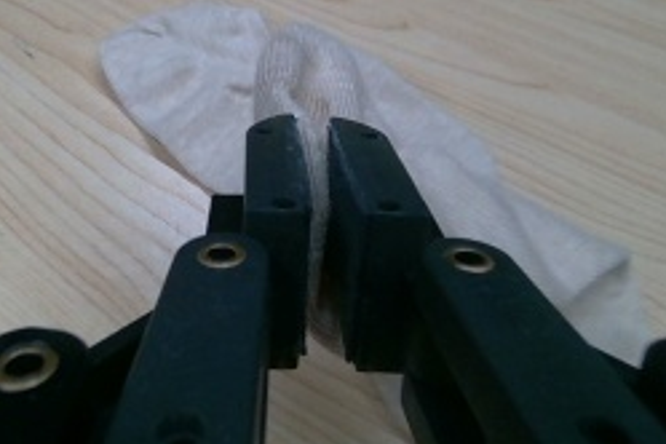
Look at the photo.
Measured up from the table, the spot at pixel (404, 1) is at 0 millimetres.
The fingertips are 80 millimetres off the table.
